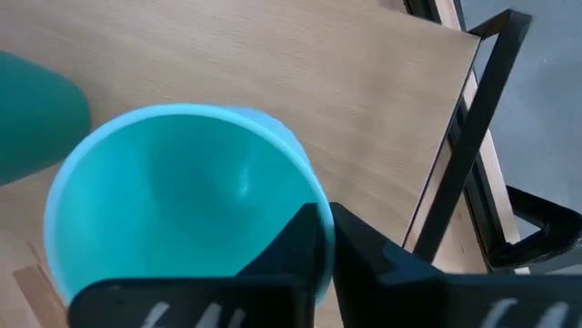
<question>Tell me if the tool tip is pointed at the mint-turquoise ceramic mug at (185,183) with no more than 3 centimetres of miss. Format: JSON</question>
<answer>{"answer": false}</answer>
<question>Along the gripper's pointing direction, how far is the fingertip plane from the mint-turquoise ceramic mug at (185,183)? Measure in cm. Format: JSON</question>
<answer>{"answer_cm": 3.6}</answer>
